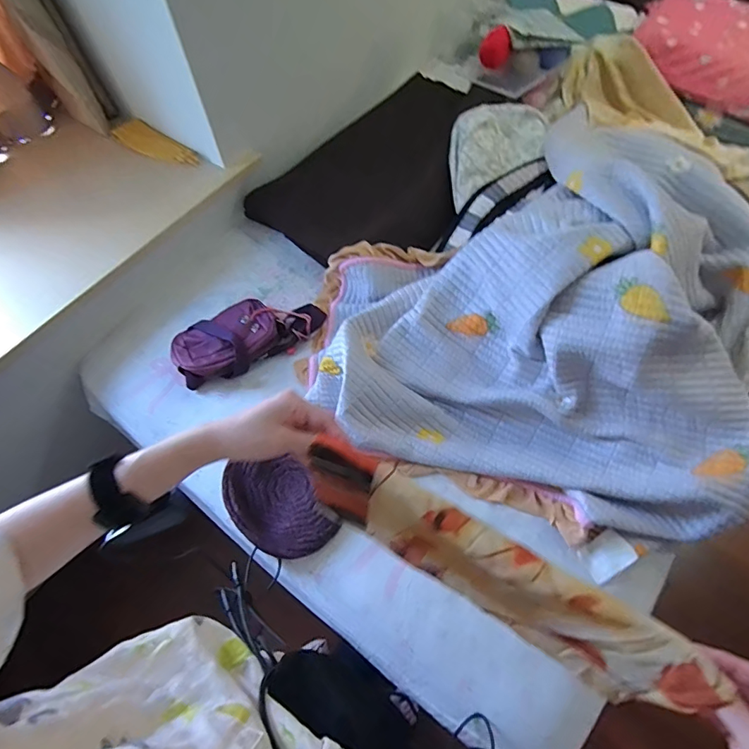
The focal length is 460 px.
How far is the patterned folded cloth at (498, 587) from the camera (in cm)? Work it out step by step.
Edges: (308, 464), (723, 707)
True span: about 42.5 cm
Span in pixels = sqrt((723 - 308)^2 + (707 - 464)^2) = 481 px
Distance = focal length * true span / span in pixels = 460 * 42.5 / 481 = 40.6 cm
